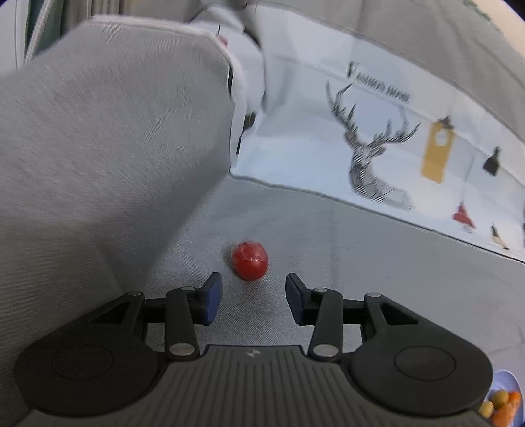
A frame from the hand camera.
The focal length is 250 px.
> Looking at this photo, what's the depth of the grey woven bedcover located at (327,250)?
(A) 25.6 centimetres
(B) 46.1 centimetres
(A) 25.6 centimetres
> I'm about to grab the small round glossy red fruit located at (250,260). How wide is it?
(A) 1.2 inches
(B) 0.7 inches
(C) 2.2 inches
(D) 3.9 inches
(A) 1.2 inches
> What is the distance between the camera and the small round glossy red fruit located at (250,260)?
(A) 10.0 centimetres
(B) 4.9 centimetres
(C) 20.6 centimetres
(C) 20.6 centimetres
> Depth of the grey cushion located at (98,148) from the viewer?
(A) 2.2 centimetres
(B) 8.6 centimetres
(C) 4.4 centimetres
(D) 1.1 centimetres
(B) 8.6 centimetres
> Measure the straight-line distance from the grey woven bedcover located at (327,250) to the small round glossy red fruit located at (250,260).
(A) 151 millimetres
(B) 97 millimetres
(B) 97 millimetres
